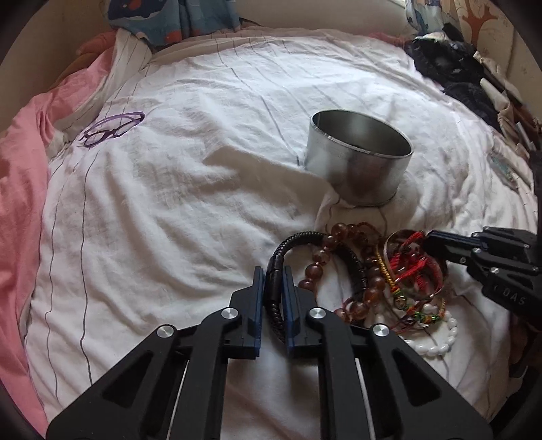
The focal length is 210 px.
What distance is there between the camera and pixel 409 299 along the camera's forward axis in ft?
0.38

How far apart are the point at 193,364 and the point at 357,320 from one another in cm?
9.9

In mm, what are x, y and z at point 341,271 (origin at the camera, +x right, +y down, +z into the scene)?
(49, 35, 133)

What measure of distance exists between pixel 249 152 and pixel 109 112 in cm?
37.9

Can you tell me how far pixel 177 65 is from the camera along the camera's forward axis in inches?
17.35

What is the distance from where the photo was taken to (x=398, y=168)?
141 millimetres

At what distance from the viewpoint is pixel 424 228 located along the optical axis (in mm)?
154

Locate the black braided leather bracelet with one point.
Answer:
(276, 298)

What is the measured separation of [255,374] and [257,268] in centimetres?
6.2

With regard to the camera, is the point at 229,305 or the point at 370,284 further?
the point at 370,284

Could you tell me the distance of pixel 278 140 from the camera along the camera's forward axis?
21.0 cm

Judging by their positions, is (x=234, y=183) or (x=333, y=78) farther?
(x=333, y=78)

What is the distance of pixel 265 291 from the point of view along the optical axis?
4.45 inches

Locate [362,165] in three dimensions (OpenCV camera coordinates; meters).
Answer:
(0.068, -0.040, 0.138)

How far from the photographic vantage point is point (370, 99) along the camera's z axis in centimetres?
28.6

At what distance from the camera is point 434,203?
16.3cm

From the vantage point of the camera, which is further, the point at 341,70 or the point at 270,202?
the point at 341,70

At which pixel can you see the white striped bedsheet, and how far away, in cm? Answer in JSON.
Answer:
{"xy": [176, 210], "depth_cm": 14.9}

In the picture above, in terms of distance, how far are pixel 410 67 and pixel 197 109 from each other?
896 millimetres
